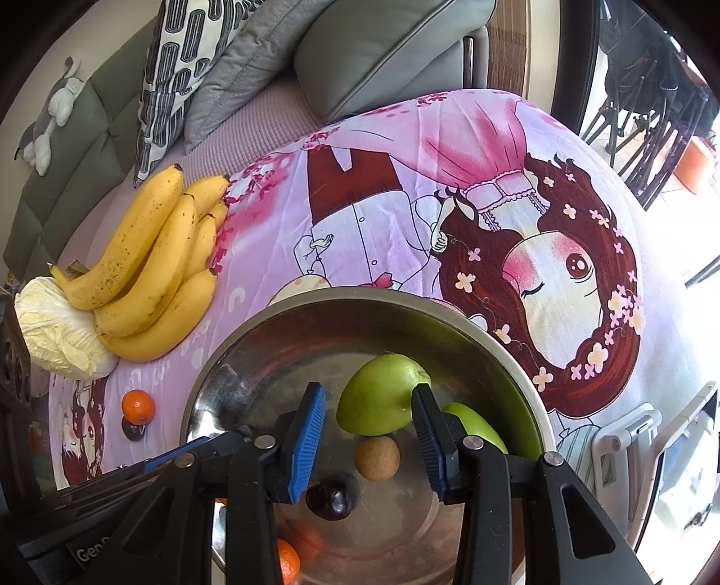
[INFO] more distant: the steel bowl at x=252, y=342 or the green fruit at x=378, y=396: steel bowl
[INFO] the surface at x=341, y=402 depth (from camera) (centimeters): 14
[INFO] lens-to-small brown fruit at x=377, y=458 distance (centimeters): 13
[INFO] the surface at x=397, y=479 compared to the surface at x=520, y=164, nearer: surface at x=397, y=479
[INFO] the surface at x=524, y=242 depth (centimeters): 16
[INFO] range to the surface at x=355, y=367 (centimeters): 17
